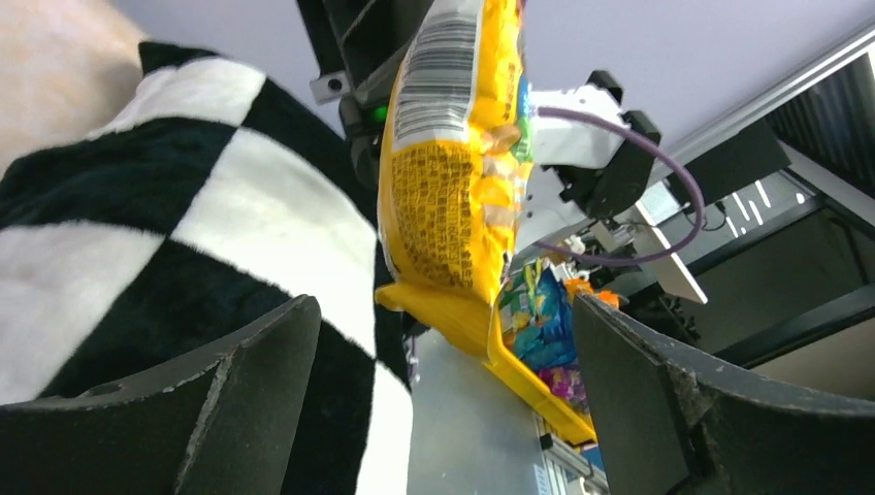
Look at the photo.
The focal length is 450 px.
Dragging the black-and-white checkered plush cushion at <181, 221> to the right in the image: away from the centre or toward the centre?
Answer: toward the centre
With the gripper at the image centre, which of its sides is less likely to bump the black-and-white checkered plush cushion at <181, 221>, right or left?
Answer: right
